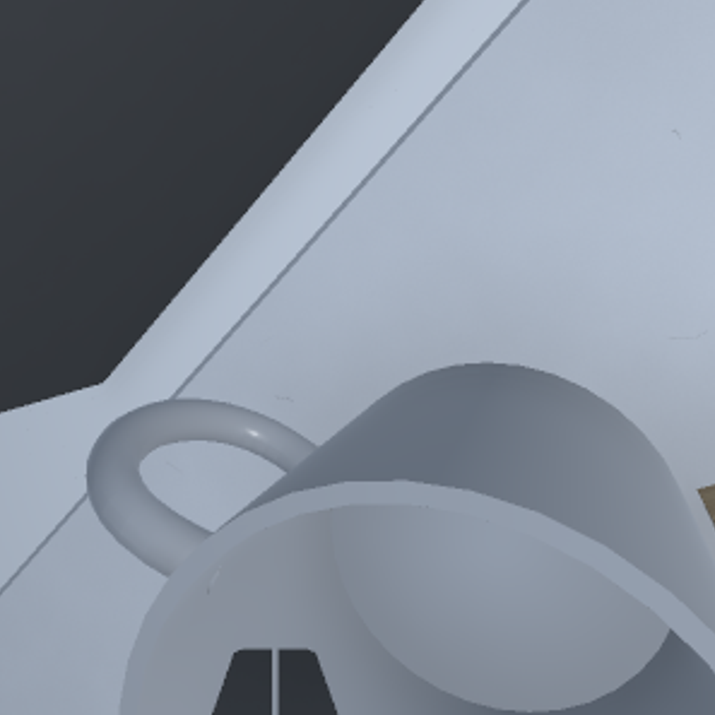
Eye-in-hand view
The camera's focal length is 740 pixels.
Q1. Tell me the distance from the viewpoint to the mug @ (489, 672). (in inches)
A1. Approximately 8.0 in

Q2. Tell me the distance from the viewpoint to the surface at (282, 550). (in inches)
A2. Approximately 6.7 in

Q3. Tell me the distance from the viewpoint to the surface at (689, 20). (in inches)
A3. Approximately 6.8 in

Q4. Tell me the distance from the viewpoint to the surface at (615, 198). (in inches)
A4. Approximately 7.2 in

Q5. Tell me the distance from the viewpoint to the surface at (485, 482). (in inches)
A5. Approximately 3.9 in

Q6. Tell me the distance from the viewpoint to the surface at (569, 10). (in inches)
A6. Approximately 7.0 in

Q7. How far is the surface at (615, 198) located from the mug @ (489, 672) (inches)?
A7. Approximately 4.8 in

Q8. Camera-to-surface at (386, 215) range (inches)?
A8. Approximately 7.8 in

